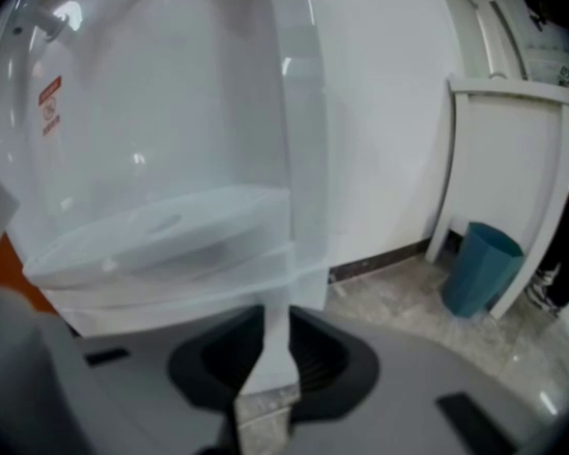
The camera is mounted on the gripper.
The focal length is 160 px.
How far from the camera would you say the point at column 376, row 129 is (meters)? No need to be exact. 0.35 m
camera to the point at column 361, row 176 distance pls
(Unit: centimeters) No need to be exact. 40 cm
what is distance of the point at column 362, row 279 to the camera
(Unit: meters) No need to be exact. 0.59 m
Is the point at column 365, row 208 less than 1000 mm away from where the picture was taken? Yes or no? Yes
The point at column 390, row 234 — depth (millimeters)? 537 mm
